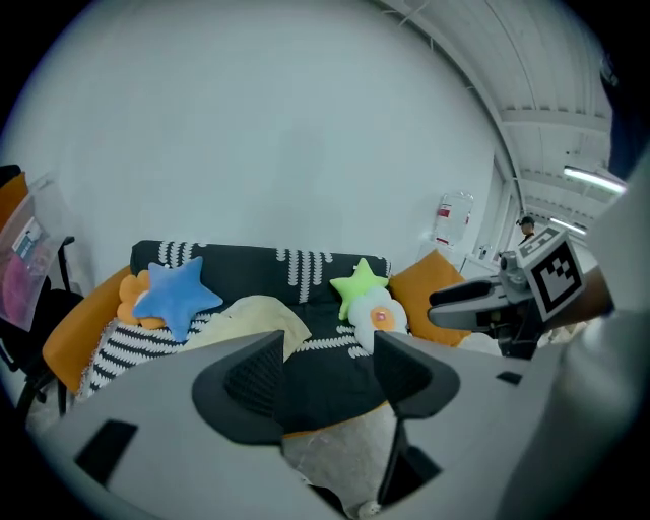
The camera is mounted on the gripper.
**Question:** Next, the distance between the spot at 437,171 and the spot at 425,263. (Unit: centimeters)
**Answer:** About 78.1 cm

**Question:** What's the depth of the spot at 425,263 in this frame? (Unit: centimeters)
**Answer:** About 81.1 cm

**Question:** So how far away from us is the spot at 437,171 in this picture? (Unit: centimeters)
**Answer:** About 94.4 cm

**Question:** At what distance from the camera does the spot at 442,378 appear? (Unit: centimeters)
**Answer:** About 3.9 cm

